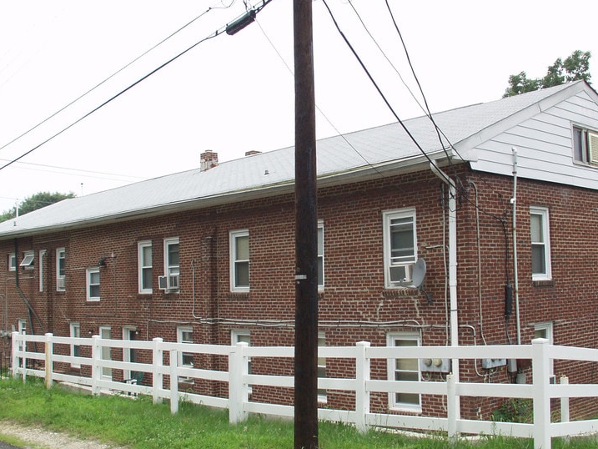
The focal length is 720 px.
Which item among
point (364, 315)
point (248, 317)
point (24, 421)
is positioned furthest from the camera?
point (248, 317)

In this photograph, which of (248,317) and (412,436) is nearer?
(412,436)

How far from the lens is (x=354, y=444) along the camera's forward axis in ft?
27.2

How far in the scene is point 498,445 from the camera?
775cm

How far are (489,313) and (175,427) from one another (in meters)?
6.11

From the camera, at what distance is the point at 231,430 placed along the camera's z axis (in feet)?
31.6

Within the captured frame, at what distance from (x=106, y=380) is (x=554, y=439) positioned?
8649 mm

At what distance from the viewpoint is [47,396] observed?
13.6 meters

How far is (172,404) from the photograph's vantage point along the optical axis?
37.8ft

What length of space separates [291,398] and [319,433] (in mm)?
6964

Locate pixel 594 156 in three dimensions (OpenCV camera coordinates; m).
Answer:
(6.74, -1.55, 16.18)

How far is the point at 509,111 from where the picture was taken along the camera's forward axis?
571 inches

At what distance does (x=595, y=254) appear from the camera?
15936mm

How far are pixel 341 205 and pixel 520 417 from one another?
5.39 metres

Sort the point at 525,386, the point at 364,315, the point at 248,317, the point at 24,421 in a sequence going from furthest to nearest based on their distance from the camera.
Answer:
the point at 248,317
the point at 364,315
the point at 24,421
the point at 525,386

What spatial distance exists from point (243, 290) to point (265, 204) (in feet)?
7.43

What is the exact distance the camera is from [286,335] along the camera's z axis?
16.1m

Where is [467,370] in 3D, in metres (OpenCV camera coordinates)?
(3.00, 2.61, 12.68)

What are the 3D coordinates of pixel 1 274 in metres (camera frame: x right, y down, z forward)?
(-11.52, 1.96, 28.22)

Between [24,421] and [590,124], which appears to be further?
[590,124]

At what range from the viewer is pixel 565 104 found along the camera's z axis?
51.6 ft

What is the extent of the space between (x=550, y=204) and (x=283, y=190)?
18.7 feet

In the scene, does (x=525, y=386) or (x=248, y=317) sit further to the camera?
(x=248, y=317)
